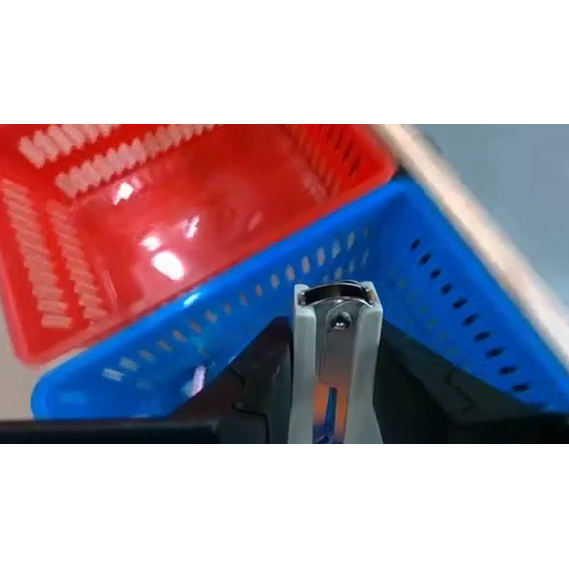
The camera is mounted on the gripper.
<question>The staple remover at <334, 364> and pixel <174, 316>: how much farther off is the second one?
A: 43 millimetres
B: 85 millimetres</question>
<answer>A</answer>
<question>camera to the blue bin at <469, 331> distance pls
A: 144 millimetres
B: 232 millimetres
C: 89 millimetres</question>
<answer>A</answer>
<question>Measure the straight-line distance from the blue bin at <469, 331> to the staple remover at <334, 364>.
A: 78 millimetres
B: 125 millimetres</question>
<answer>A</answer>
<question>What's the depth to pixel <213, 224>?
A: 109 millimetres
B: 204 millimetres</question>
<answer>B</answer>
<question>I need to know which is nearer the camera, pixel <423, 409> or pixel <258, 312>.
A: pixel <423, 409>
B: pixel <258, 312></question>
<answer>A</answer>
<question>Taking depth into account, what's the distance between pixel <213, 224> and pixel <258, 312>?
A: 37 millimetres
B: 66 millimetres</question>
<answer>B</answer>
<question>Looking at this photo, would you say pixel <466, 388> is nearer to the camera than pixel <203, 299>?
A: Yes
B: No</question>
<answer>A</answer>
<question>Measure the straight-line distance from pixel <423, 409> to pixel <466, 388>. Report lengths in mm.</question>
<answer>8 millimetres</answer>
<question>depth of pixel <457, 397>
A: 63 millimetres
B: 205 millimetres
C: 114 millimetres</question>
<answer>A</answer>
